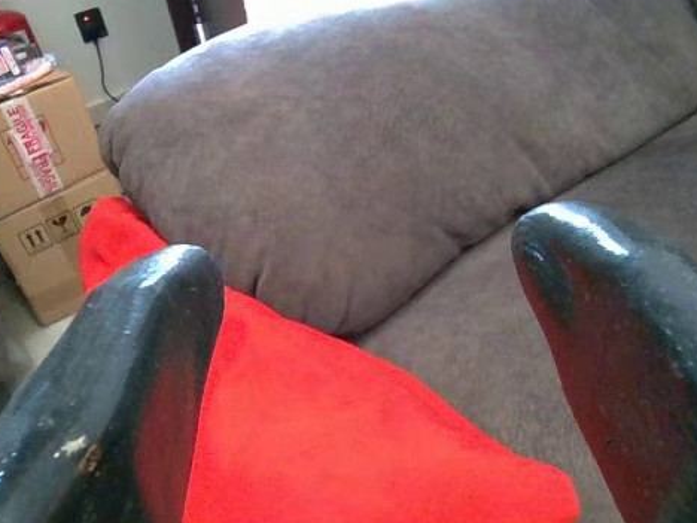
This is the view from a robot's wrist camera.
1. Please compare the surface at <309, 443> and the surface at <617, 297> and say which is nearer to the camera.
The surface at <617, 297>.
2. Which one is less deep in the scene, the surface at <623, 306> or the surface at <34, 90>?
The surface at <623, 306>.
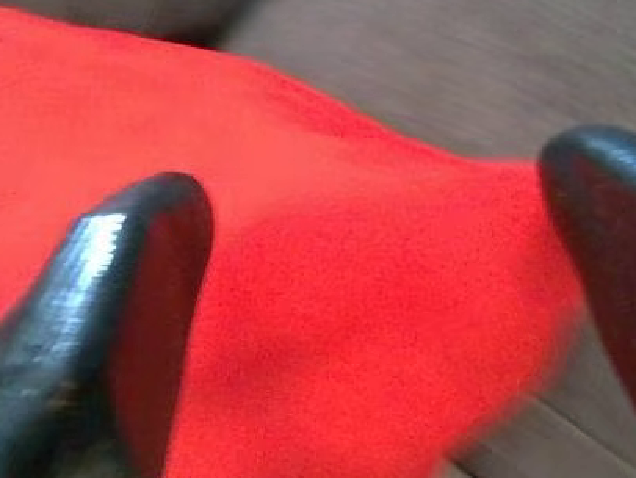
3. Please compare the surface at <433, 11> and the surface at <49, 138> and say which is nearer to the camera.
The surface at <49, 138>.
4. Which one is less deep in the scene, the surface at <570, 168> or the surface at <484, 336>?
The surface at <570, 168>.
